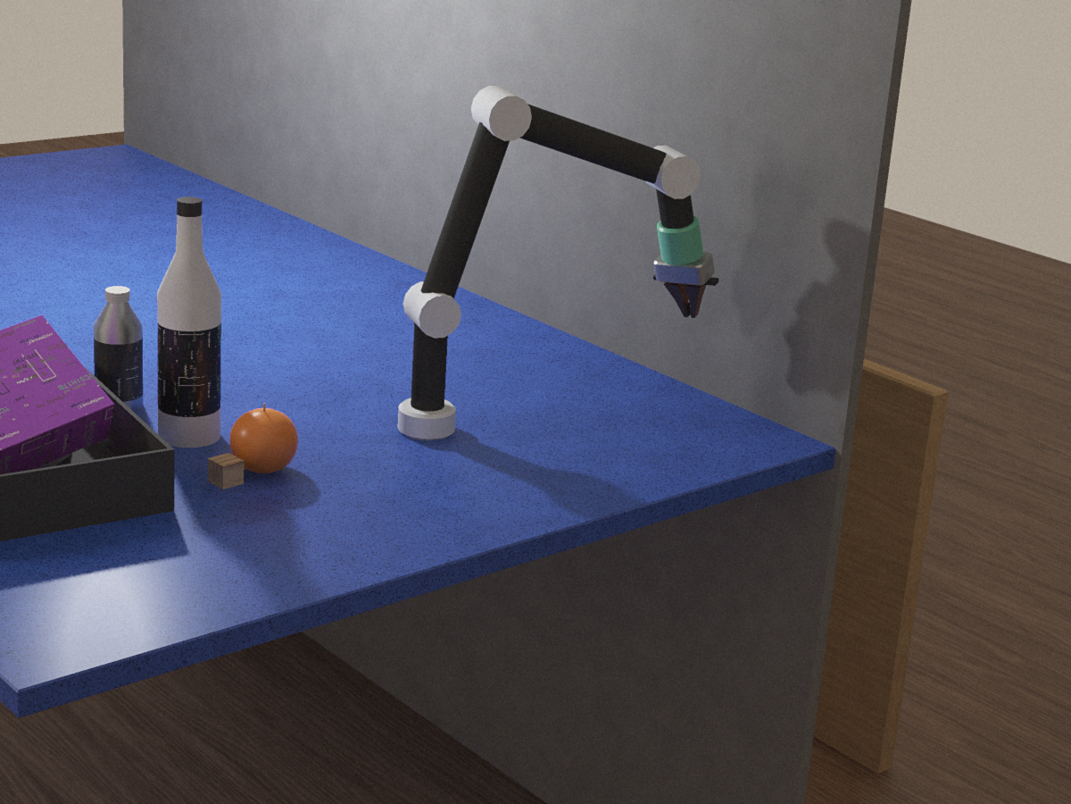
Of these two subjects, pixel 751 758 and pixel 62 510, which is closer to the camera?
pixel 62 510

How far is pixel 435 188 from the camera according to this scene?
3.004 m

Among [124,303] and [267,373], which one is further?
[267,373]

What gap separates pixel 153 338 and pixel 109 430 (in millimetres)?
503

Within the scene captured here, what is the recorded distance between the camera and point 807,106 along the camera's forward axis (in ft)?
7.825

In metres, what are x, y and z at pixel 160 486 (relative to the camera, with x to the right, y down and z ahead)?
(-0.419, 0.094, 2.116)

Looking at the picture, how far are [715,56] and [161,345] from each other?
815mm

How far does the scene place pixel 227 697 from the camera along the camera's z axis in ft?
10.915

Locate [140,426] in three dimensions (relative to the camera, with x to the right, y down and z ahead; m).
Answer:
(-0.454, 0.028, 2.178)

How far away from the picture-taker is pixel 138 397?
2.415 m

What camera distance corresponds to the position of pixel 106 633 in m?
1.856

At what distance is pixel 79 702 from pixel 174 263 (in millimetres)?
1282

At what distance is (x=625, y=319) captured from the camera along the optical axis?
2719 mm

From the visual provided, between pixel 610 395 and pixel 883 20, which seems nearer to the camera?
pixel 883 20

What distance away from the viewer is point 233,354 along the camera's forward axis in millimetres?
2639

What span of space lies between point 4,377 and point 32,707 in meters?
0.511

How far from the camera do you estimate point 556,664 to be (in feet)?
9.808

